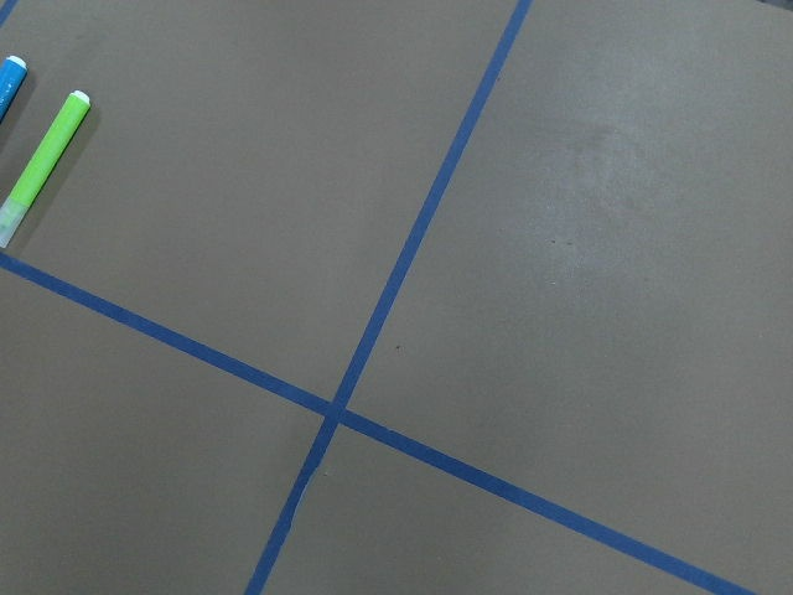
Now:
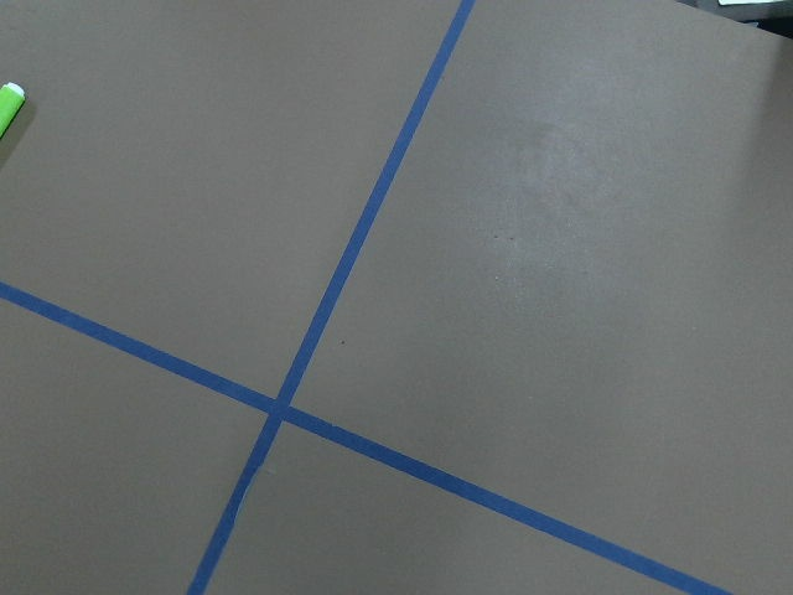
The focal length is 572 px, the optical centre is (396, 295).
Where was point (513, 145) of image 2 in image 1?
[571, 148]
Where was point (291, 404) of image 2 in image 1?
[347, 407]
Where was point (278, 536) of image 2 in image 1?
[334, 537]
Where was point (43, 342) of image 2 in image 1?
[109, 342]
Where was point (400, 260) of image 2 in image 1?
[456, 265]
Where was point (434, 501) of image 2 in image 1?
[489, 508]
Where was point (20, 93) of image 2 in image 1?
[86, 100]
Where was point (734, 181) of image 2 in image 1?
out of view
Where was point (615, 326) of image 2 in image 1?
[677, 334]
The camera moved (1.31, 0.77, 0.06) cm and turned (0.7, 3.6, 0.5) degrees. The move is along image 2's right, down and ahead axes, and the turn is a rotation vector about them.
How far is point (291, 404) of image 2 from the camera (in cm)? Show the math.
Same point in image 1: (347, 407)
Lens distortion: small
Corrected for the turn = (347, 407) rotated by (-0.7, -3.6, -0.5) degrees = (311, 416)
Disparity in x = 311 − 291 = 20 px
Pixels from centre = 311 − 396 = -85 px
Depth = (focal length × move right − pixels from centre × move ahead) / disparity = (572 × 1.31 − (-85) × 0.06) / 20 = (749.32 − (-5.1)) / 20 = 754.42 / 20 = 37.7 cm
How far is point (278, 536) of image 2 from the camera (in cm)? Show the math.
Same point in image 1: (334, 537)
Lens distortion: small
Corrected for the turn = (334, 537) rotated by (-0.7, -3.6, -0.5) degrees = (299, 548)
Disparity in x = 299 − 278 = 21 px
Pixels from centre = 299 − 396 = -97 px
Depth = (focal length × move right − pixels from centre × move ahead) / disparity = (572 × 1.31 − (-97) × 0.06) / 21 = (749.32 − (-5.82)) / 21 = 755.14 / 21 = 36.0 cm
